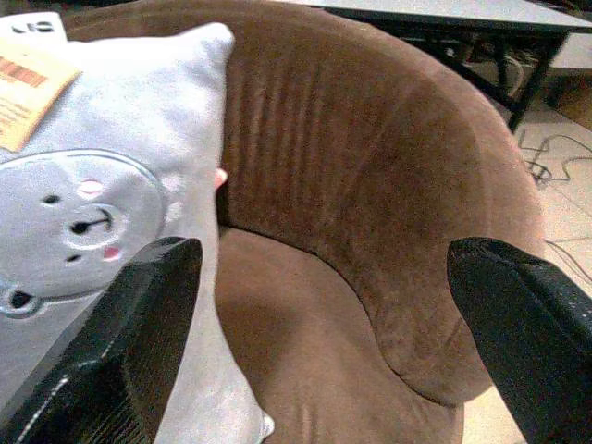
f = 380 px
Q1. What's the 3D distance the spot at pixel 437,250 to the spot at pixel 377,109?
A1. Somewhere around 24 cm.

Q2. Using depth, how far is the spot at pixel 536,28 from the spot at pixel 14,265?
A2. 108 cm

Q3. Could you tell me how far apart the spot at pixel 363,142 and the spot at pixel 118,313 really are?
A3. Somewhere around 55 cm.

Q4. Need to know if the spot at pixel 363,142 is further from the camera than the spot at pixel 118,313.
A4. Yes.

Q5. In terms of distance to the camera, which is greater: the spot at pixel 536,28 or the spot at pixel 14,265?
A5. I'd go with the spot at pixel 536,28.

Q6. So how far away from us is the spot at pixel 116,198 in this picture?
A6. The spot at pixel 116,198 sits about 18 cm away.

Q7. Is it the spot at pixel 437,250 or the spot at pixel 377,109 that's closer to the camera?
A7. The closer one is the spot at pixel 437,250.

